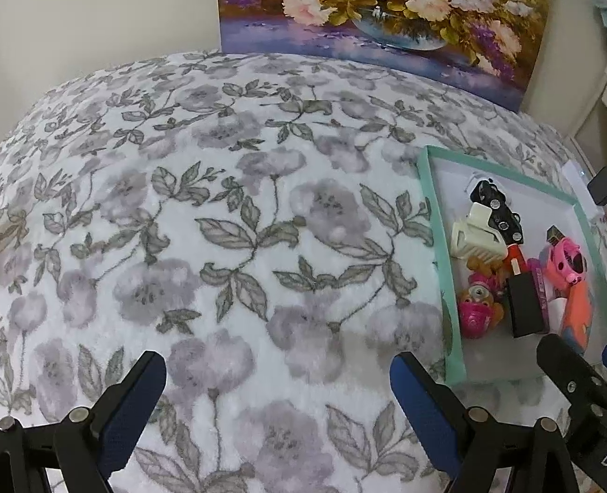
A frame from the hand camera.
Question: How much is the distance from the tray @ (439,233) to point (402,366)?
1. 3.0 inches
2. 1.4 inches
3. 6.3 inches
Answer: 3.

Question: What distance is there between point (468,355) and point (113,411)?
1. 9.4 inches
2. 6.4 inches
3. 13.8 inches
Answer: 1.

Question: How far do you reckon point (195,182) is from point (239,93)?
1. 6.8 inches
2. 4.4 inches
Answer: 1.

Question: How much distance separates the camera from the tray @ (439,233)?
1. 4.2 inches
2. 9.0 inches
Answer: 2.

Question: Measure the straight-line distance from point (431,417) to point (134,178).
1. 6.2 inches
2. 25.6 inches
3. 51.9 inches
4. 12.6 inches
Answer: 4.

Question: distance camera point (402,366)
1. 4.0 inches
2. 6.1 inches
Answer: 1.

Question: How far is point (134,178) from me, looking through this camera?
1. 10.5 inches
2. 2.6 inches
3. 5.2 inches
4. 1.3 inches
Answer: 1.

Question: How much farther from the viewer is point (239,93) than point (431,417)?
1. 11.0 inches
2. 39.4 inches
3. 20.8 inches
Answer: 1.

